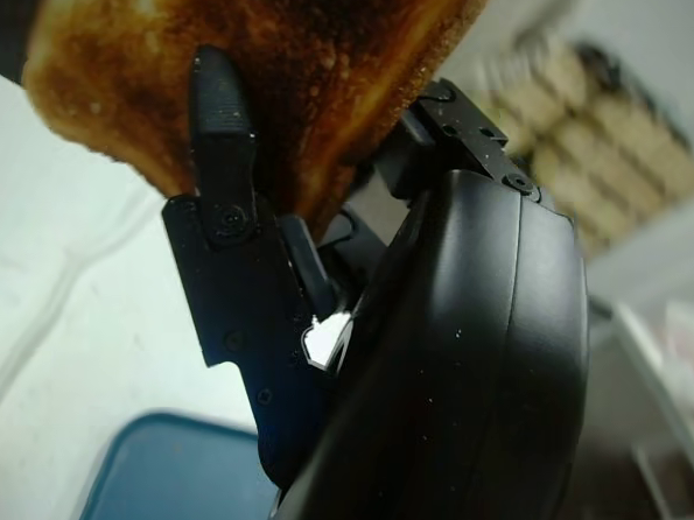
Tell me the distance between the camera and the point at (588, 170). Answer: Its depth is about 105.3 inches.
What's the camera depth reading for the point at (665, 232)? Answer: It's about 108.2 inches away.
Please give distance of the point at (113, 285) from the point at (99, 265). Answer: About 1.1 inches, straight-line.
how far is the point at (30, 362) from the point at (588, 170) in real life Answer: 128.6 inches or so.
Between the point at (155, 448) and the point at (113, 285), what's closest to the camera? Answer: The point at (155, 448), it seems.
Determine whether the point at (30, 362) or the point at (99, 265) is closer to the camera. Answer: The point at (30, 362) is closer.
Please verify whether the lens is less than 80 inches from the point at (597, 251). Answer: Nope
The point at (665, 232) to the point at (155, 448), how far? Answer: The distance is about 142.8 inches.
